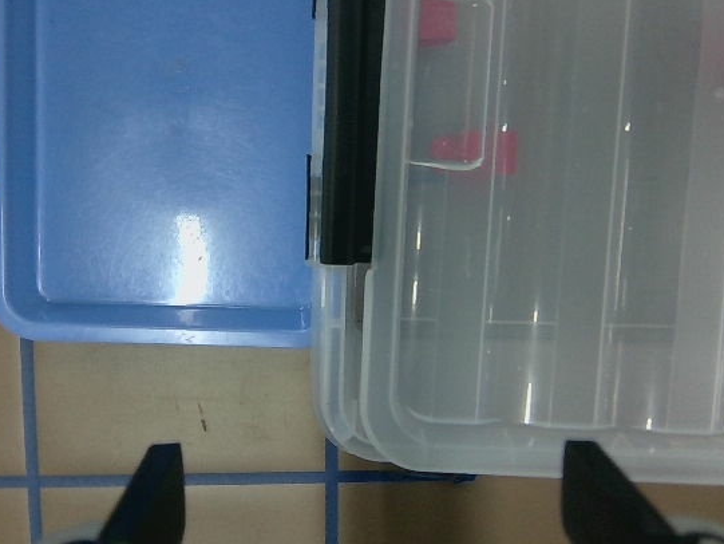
### Suppose the picture is rotated 270 degrees clockwise. Is the tray at (166, 129) then in the top or bottom half?
bottom

### Does moving the latch leftward, as the camera sees it, eat into the gap between it and the red block at (473, 148)?
no

### Hooking the red block at (473, 148) and towing it leftward across the picture would take it which way, away from the centre or toward the centre?
toward the centre

